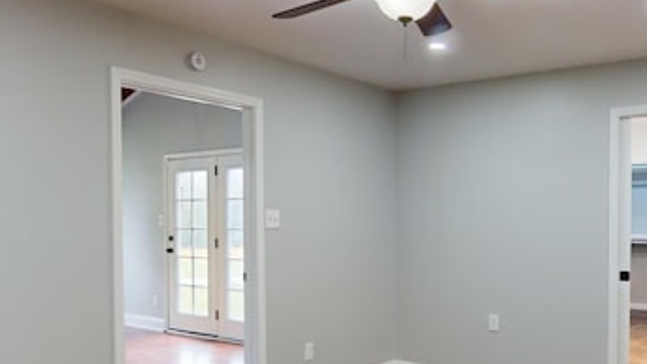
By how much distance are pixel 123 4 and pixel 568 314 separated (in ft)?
10.7

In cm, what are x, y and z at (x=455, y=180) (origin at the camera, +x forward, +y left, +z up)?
(484, -102, 1)

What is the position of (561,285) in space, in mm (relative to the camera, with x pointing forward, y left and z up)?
(4212, -1648, -715)

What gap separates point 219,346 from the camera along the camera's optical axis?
6441mm

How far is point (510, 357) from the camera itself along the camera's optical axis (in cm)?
445

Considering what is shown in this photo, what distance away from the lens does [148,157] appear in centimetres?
752

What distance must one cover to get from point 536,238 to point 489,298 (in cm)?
59

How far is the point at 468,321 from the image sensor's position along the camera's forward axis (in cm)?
470

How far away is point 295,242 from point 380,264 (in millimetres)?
944

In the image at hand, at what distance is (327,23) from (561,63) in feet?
5.43

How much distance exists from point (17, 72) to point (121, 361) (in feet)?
4.78

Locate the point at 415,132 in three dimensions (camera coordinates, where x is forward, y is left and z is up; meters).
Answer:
(5.11, -0.75, 0.39)

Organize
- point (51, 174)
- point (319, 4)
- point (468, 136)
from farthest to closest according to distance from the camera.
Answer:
1. point (468, 136)
2. point (51, 174)
3. point (319, 4)

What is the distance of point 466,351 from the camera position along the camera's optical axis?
4701 millimetres

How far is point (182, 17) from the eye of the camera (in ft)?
11.8

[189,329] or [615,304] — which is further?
[189,329]

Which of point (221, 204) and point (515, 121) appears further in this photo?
point (221, 204)

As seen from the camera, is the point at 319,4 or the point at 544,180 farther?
the point at 544,180

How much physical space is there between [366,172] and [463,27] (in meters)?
1.73

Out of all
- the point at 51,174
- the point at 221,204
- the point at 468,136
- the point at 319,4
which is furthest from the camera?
the point at 221,204

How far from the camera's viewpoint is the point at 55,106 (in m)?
3.27

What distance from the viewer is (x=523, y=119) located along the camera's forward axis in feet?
14.7

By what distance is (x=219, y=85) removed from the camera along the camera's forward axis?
3964 millimetres
